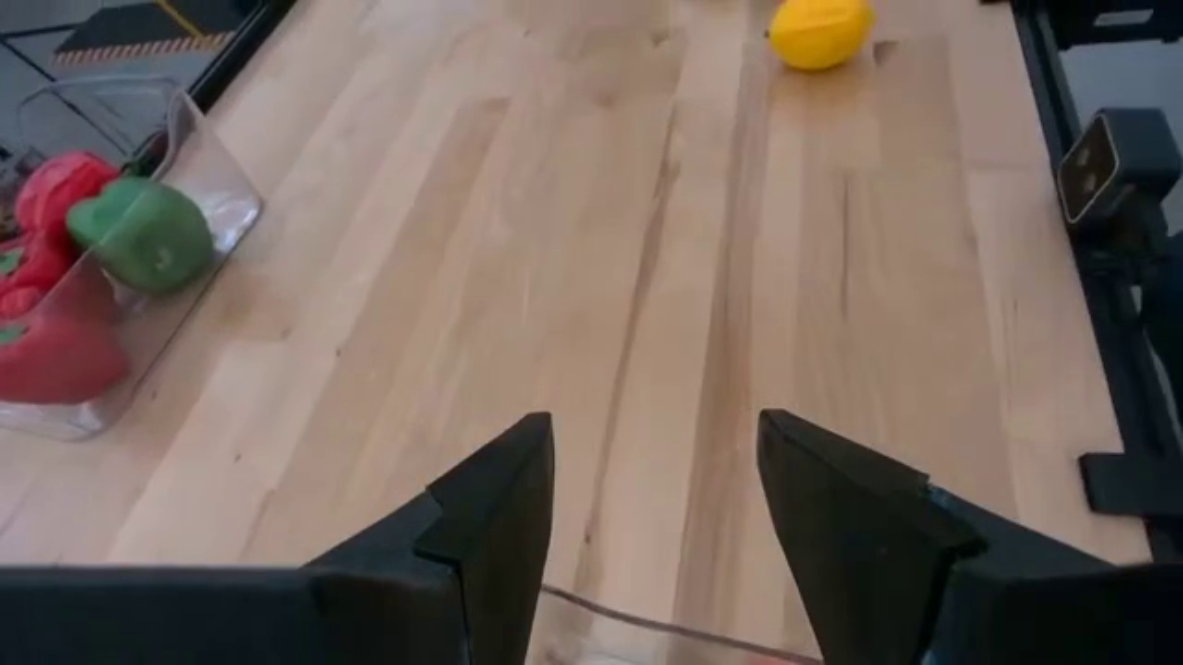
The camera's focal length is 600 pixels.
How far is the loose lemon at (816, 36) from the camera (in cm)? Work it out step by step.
Actual span ≈ 6.6 cm
Opposite edges: (769, 36), (867, 36)
Apparent span = 867 - 769 = 98 px
Distance from the camera = focal length · actual span / apparent span = 600 · 6.6 / 98 = 40.4 cm
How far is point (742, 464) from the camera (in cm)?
29.4
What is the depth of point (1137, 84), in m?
0.372
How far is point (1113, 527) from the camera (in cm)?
24.5
